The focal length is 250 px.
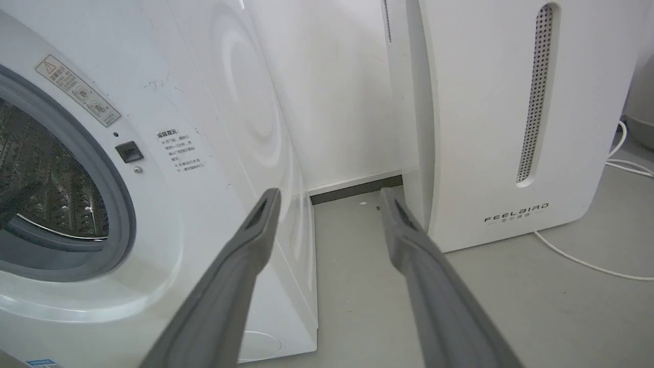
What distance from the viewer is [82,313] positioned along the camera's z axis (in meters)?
0.408

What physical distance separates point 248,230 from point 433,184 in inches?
20.28

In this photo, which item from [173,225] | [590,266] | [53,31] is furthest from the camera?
[590,266]

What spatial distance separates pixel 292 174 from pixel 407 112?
0.321 m

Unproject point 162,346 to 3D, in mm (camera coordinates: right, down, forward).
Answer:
(-36, 36, 53)

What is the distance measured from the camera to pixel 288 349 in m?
0.474

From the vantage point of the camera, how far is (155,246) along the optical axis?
0.346 meters

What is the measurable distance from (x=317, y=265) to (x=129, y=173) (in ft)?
1.701

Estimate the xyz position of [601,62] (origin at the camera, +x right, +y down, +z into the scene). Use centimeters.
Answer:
(44.0, -19.0, 37.5)

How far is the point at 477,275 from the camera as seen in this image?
554mm

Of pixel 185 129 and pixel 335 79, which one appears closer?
pixel 185 129

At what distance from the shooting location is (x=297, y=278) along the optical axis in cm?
46.1

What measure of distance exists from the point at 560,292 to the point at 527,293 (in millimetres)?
60

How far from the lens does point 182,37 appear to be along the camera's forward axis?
0.243 meters

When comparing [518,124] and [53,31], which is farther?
[518,124]

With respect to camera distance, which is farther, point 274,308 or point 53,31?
point 274,308

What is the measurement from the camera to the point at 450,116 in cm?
41.2

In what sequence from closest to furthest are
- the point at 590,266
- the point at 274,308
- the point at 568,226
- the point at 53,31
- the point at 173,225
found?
the point at 53,31 → the point at 173,225 → the point at 274,308 → the point at 590,266 → the point at 568,226

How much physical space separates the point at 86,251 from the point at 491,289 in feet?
2.525

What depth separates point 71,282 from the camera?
0.382 m

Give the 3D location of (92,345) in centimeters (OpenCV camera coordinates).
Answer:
(-43.2, 30.3, 43.9)

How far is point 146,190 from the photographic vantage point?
302 millimetres

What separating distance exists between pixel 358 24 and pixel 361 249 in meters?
0.604
